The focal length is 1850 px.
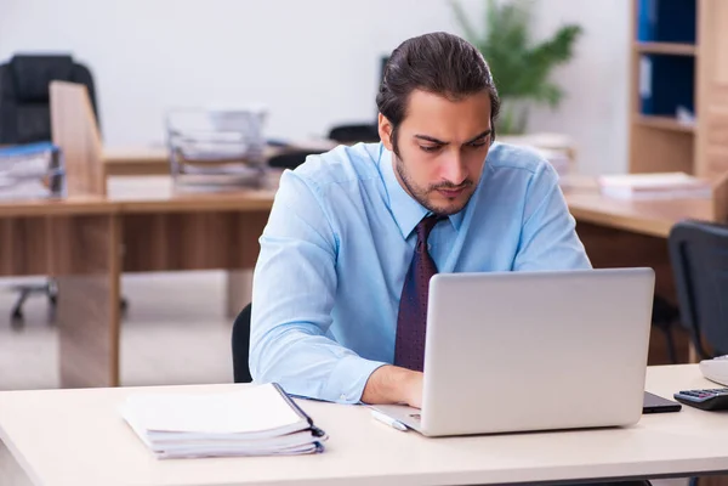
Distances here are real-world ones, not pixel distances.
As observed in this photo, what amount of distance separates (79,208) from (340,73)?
5.52 metres

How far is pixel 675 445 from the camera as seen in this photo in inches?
95.8

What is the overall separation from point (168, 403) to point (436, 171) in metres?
0.68

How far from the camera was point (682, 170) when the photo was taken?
10369mm

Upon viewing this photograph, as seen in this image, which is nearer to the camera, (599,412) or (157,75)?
(599,412)

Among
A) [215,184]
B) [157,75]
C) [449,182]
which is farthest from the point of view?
[157,75]

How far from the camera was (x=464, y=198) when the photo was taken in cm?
300

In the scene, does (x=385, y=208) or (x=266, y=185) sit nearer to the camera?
(x=385, y=208)

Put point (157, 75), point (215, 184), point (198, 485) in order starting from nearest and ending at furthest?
point (198, 485)
point (215, 184)
point (157, 75)

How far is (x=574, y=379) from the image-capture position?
242 centimetres

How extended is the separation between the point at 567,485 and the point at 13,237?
3490 mm

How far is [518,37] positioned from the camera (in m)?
10.6

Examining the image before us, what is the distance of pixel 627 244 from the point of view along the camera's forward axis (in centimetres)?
585

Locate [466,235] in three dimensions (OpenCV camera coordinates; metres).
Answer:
(0.18, -0.01, 3.21)

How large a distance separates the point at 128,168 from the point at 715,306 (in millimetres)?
4240

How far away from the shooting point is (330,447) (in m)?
2.38

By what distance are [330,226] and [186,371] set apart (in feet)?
13.5

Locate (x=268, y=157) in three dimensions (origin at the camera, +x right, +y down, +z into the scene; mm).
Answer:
(-363, -326, 7035)

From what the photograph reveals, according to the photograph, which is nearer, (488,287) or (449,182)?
(488,287)

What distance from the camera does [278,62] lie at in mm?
10558

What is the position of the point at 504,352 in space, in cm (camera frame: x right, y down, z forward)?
(18, 14, 236)

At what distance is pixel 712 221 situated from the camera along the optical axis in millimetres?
4821

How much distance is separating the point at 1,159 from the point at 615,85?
6572 mm
